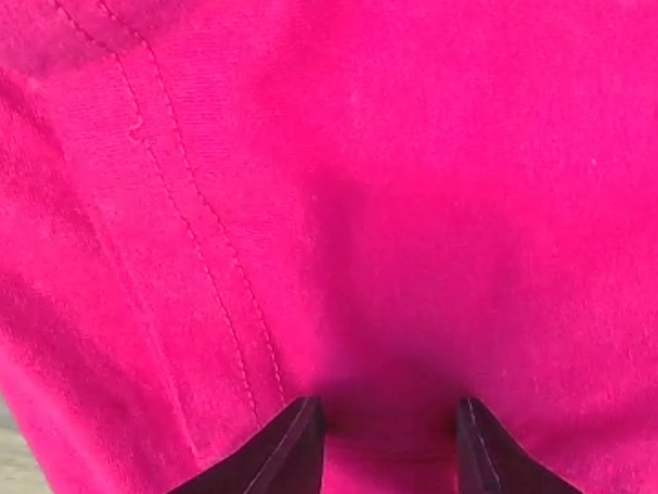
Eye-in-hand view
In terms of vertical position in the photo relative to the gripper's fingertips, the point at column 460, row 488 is further down.
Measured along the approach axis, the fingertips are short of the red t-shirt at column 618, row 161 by 0.021m.
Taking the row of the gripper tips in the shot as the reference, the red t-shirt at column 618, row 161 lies above it.
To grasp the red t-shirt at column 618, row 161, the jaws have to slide right.
